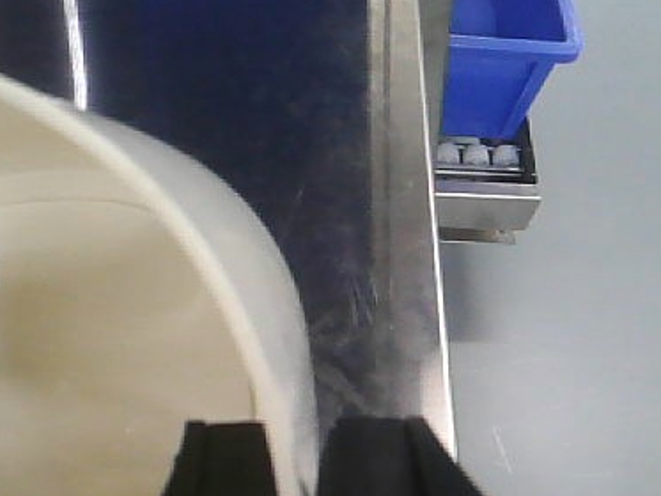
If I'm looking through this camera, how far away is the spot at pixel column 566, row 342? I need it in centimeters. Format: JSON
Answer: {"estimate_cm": 116.6}
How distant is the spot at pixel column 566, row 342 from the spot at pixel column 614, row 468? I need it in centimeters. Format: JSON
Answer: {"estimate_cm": 17.2}
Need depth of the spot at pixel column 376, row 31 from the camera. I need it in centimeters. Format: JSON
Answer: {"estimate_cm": 40.8}
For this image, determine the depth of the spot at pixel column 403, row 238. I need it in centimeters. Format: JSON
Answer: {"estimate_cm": 34.8}
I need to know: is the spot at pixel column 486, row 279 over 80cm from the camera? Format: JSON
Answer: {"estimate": true}
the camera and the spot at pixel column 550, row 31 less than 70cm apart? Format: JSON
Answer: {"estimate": false}
